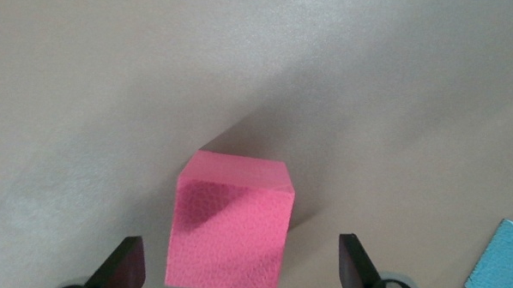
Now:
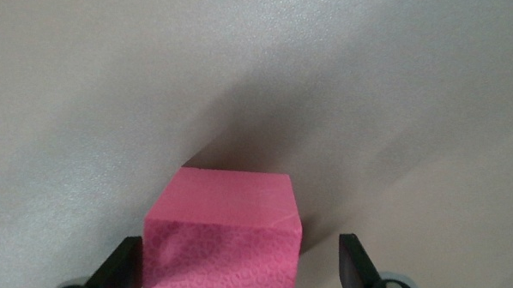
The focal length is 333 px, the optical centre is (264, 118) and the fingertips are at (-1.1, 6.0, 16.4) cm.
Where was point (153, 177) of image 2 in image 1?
[173, 161]
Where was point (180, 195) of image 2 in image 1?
[202, 165]
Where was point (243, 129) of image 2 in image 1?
[250, 123]
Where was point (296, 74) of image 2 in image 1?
[295, 82]
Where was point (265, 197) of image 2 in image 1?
[266, 173]
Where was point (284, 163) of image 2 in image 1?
[281, 153]
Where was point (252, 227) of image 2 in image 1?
[257, 189]
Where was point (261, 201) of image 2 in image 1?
[263, 175]
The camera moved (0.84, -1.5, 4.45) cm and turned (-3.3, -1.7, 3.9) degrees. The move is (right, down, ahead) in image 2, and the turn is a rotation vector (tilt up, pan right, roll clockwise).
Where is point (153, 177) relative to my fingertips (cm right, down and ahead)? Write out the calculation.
In image 1: (173, 161)
Lens distortion: small
Without the rotation = (173, 161) rotated by (3.3, 1.7, -3.9) degrees = (186, 147)
Disparity in x = 186 − 153 = 33 px
Pixels from centre = 186 − 264 = -78 px
Depth = (focal length × move right − pixels from centre × move ahead) / disparity = (333 × 0.84 − (-78) × 4.45) / 33 = (279.72 − (-347.1)) / 33 = 626.82 / 33 = 19.0 cm
Right of the camera = (x − centre x) × depth / focal length = (153 − 264) × 19.0 / 333 = -6.3 cm
Down from the camera = (y − centre y) × depth / focal length = (177 − 118) × 19.0 / 333 = 3.4 cm
From the fingertips = (right, down, depth) − fingertips = (-6.3, 3.4, 19.0) − (-1.1, 6.0, 16.4) = (-5.2, -2.6, 2.6) cm
If I closed now, would that point be between the fingertips? no
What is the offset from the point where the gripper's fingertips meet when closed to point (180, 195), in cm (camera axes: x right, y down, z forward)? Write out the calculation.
In image 1: (202, 165)
Lens distortion: small
Without the rotation = (202, 165) rotated by (3.3, 1.7, -3.9) degrees = (215, 149)
Disparity in y = 149 − 195 = -46 px
Pixels from centre = 149 − 118 = 31 px
Depth = (focal length × move down − pixels from centre × move ahead) / disparity = (333 × (-1.5) − 31 × 4.45) / (-46) = (-499.5 − 137.95) / (-46) = -637.45 / (-46) = 13.9 cm
Right of the camera = (x − centre x) × depth / focal length = (180 − 264) × 13.9 / 333 = -3.5 cm
Down from the camera = (y − centre y) × depth / focal length = (195 − 118) × 13.9 / 333 = 3.2 cm
From the fingertips = (right, down, depth) − fingertips = (-3.5, 3.2, 13.9) − (-1.1, 6.0, 16.4) = (-2.4, -2.8, -2.5) cm
If I closed now, would that point be between the fingertips? no
